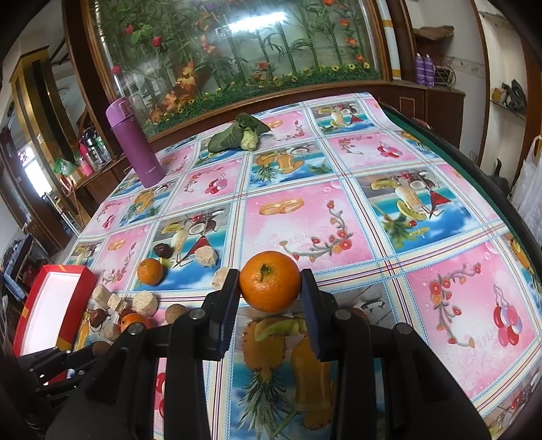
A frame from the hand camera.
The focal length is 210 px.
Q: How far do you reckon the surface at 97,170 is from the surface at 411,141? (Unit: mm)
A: 1912 mm
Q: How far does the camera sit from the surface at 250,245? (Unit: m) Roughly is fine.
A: 0.22 m
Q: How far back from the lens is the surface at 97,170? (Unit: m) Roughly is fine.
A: 1.23 m
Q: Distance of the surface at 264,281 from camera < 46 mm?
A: No
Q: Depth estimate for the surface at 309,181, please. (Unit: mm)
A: 272 mm
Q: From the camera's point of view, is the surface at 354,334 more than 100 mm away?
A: No
